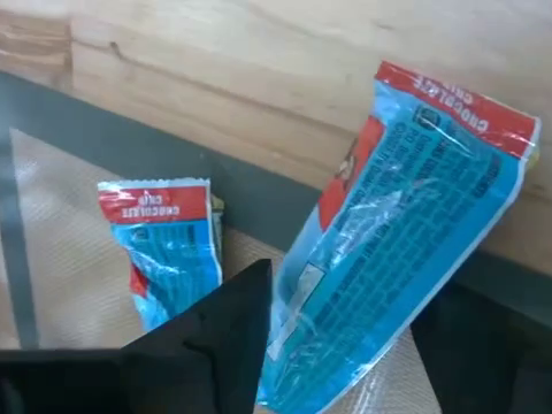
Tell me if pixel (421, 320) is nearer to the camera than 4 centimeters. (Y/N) N
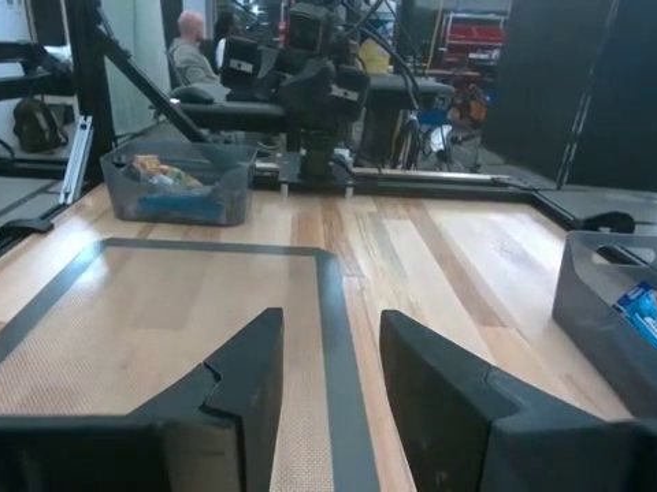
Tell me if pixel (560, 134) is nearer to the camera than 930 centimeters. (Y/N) Y
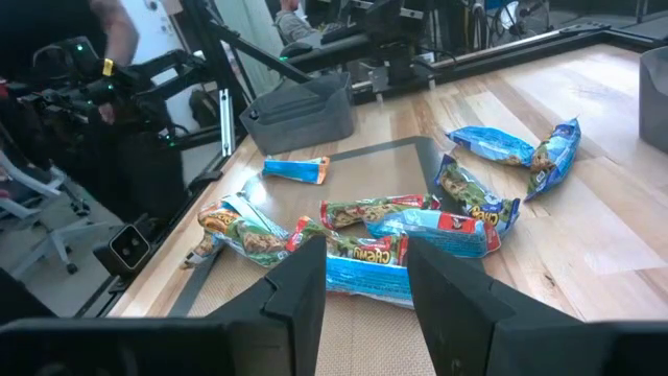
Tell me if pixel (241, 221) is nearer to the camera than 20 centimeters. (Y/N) N
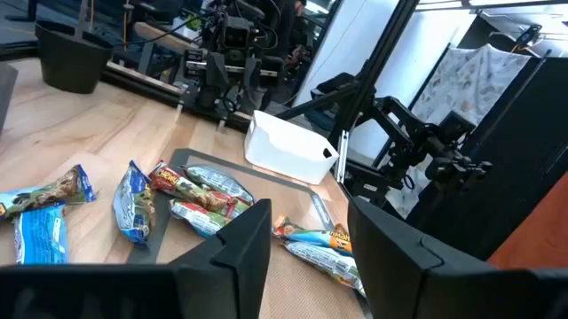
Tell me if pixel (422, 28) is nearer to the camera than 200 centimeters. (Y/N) N
